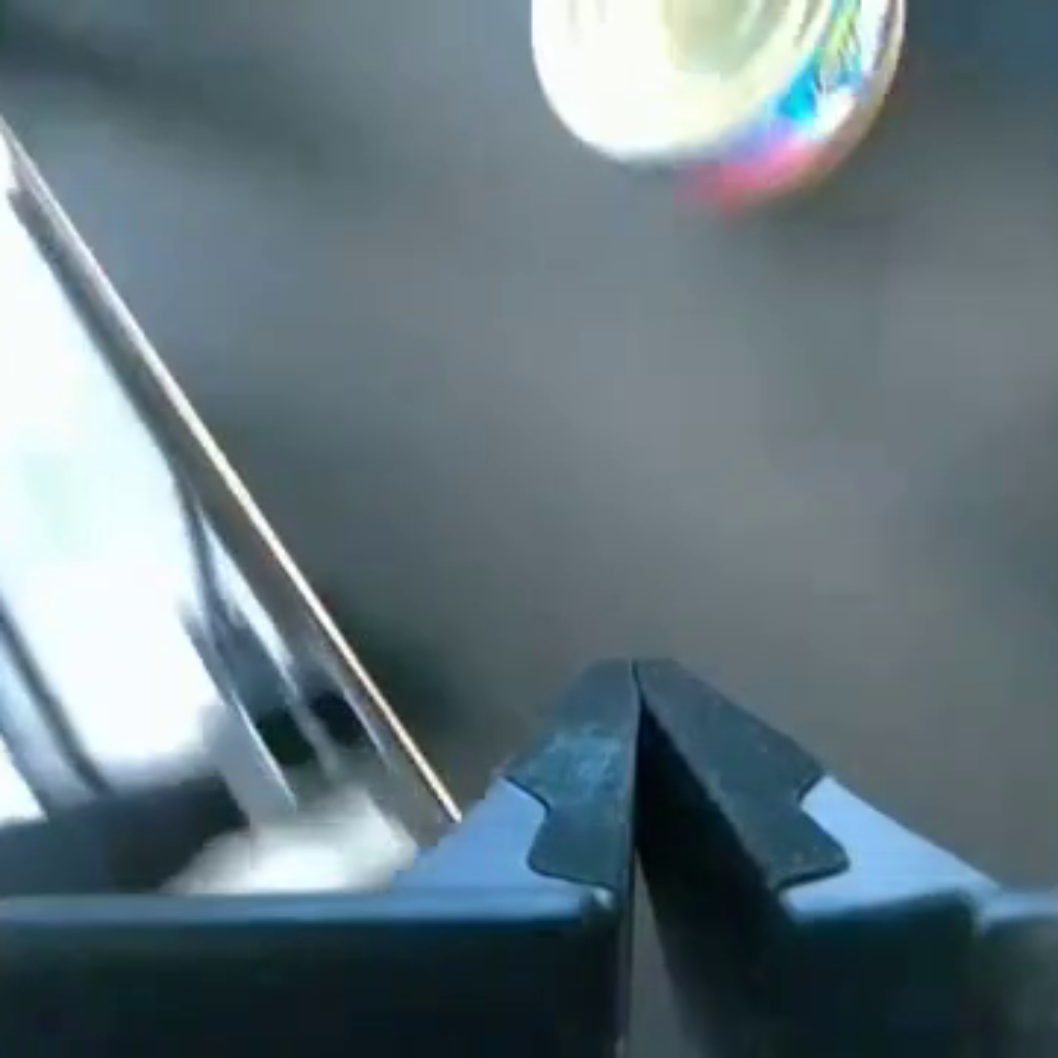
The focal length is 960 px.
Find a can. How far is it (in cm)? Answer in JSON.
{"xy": [712, 89], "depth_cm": 22.2}
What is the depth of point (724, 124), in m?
0.222
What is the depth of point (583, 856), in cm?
6.2
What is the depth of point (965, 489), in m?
0.248
